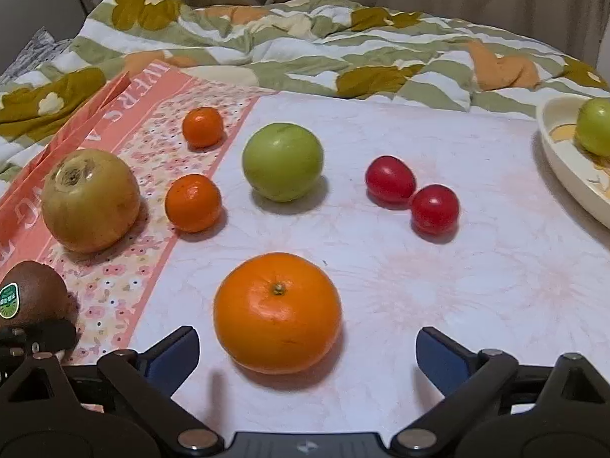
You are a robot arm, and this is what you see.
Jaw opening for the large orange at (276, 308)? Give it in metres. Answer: 0.056 m.
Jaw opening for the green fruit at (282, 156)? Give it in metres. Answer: 0.049 m.
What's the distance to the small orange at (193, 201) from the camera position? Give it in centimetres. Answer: 22.1 cm.
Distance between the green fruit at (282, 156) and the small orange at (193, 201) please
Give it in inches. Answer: 2.4 in.
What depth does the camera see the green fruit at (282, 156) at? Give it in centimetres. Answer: 22.3 cm.
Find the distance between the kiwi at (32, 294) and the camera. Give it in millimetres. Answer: 169 mm.
